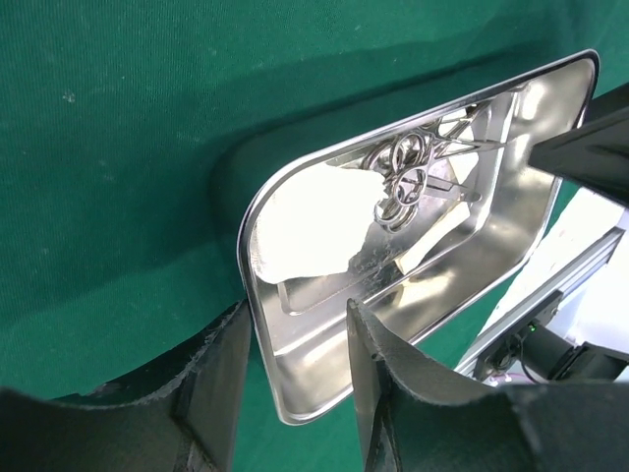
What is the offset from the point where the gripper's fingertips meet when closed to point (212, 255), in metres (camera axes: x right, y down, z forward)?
(-0.042, -0.017, 0.029)

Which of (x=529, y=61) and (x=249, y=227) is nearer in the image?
(x=249, y=227)

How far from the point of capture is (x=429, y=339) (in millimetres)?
383

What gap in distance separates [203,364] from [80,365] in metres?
0.114

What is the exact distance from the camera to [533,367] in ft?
1.760

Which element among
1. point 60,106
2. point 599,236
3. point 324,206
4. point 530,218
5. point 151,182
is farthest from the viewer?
point 599,236

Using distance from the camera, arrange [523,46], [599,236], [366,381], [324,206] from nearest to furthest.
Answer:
[366,381]
[324,206]
[523,46]
[599,236]

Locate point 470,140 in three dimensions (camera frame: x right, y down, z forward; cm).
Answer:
(9.8, -6.5, 25.1)

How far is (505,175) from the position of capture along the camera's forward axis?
0.969 feet

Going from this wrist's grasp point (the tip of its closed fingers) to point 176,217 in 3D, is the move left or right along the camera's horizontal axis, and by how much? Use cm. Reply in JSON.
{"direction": "left", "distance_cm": 5.1}

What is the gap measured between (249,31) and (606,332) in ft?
2.990

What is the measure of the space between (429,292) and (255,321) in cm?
18.4

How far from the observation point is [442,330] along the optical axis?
0.392 meters

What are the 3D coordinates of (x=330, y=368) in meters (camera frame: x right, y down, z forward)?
(0.006, 0.081, 0.242)

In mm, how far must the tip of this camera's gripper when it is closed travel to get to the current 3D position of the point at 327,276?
84

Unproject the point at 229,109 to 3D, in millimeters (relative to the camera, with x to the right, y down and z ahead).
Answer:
(-36, -50, 149)

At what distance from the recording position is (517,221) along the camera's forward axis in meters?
0.301

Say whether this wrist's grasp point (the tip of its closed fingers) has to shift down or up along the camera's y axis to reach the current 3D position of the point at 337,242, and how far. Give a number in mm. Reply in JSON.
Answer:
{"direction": "up", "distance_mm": 23}

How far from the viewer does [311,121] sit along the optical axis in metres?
0.166

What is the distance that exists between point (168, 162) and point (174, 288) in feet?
0.196

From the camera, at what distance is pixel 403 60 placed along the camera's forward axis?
7.42 inches

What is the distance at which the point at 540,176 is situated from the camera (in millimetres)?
276

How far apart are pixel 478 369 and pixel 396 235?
0.370 m

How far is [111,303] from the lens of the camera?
0.158m

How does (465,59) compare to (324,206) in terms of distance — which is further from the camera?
(465,59)

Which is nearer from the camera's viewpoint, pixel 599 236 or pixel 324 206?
pixel 324 206

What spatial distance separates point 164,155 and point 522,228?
0.268m
